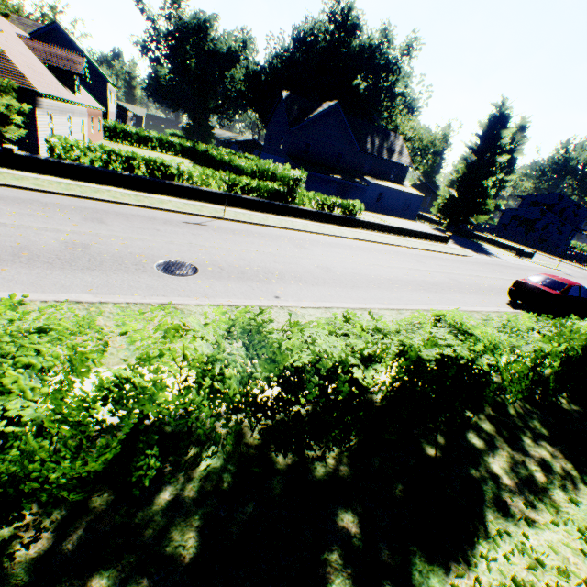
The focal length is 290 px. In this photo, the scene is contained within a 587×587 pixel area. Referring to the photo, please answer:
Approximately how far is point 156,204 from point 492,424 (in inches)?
578

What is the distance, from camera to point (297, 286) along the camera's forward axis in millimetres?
9258

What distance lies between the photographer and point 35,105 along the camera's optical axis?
51.5 ft

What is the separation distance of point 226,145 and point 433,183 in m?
51.2

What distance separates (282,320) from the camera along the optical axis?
6.86m

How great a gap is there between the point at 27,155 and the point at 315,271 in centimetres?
1438

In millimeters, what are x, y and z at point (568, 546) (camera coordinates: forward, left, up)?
(3674, -3438, -3163)

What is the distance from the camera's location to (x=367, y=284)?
11.1 metres

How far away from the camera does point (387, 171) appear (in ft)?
144

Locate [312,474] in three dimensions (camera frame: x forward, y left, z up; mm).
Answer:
(3730, -239, -2302)

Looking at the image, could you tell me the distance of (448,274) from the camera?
1597 centimetres

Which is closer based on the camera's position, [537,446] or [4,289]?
[537,446]

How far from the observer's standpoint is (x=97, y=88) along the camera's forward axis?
38.8 m

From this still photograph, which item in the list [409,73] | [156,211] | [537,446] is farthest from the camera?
[409,73]

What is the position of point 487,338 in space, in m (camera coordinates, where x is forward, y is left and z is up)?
(5.05, -3.34, -0.78)

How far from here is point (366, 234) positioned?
20.8 metres

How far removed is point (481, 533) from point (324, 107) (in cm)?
4232

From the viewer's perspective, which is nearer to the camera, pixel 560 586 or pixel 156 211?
pixel 560 586

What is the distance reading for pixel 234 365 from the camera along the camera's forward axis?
2.60 meters

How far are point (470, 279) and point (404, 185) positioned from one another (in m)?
33.0

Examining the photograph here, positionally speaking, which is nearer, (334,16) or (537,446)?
(537,446)

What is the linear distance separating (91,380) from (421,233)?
85.0 ft

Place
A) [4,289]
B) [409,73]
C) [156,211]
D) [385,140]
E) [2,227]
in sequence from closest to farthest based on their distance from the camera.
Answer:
1. [4,289]
2. [2,227]
3. [156,211]
4. [385,140]
5. [409,73]
